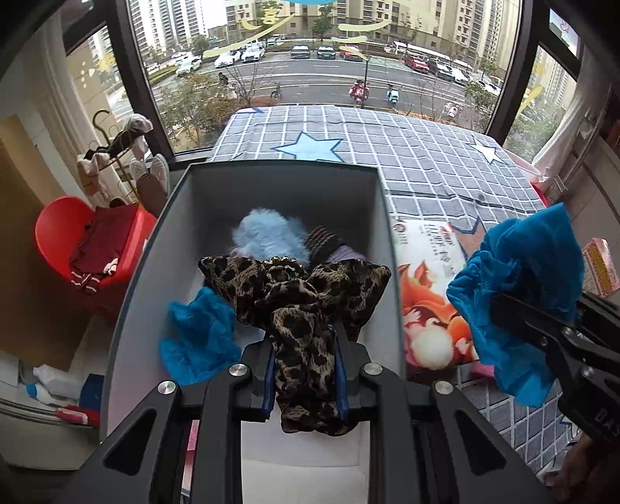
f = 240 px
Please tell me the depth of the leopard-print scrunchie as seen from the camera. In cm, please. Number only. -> 9.5
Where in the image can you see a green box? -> green box not visible
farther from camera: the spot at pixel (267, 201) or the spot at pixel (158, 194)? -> spot at pixel (158, 194)
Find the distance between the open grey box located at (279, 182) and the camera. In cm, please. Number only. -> 24.0
